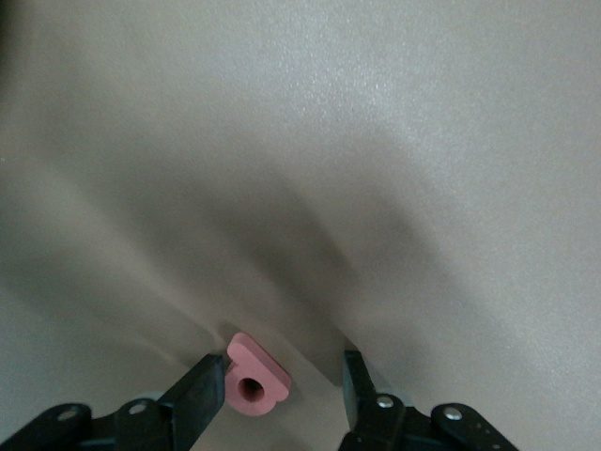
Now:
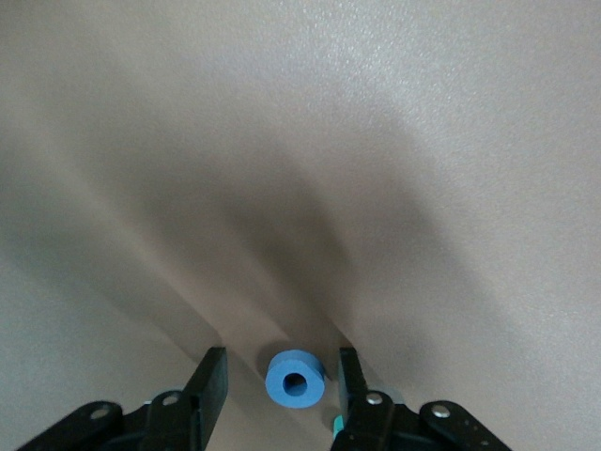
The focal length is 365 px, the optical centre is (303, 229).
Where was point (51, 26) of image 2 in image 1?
[57, 202]
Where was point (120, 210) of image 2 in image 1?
[122, 350]
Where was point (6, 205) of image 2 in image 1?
[16, 348]
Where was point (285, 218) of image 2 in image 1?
[271, 353]
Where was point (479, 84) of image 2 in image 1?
[435, 238]
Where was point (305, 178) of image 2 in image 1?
[288, 320]
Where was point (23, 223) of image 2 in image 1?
[32, 363]
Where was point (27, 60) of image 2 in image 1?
[37, 229]
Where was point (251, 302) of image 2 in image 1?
[245, 424]
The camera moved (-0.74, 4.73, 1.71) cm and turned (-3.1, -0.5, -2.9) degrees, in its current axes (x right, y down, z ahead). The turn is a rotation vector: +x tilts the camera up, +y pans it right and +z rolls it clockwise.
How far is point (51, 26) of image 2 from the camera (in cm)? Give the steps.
Same point in image 1: (57, 202)
Lens distortion: small
Without the rotation = (57, 202) rotated by (3.1, 0.5, 2.9) degrees = (62, 170)
Parallax in y = 170 - 26 = 144 px
Pixels from centre = 170 - 229 = -59 px
Depth = (focal length * move down - pixels from centre * move ahead) / parallax = (365 * 4.73 - (-59) * 1.71) / 144 = (1726.45 - (-100.89)) / 144 = 1827.34 / 144 = 12.7 cm
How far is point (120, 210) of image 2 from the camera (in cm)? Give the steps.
Same point in image 1: (122, 350)
Lens distortion: small
Without the rotation = (122, 350) rotated by (3.1, 0.5, 2.9) degrees = (123, 319)
Parallax in y = 319 - 210 = 109 px
Pixels from centre = 319 - 229 = 90 px
Depth = (focal length * move down - pixels from centre * move ahead) / parallax = (365 * 4.73 - 90 * 1.71) / 109 = (1726.45 - 153.9) / 109 = 1572.55 / 109 = 14.4 cm
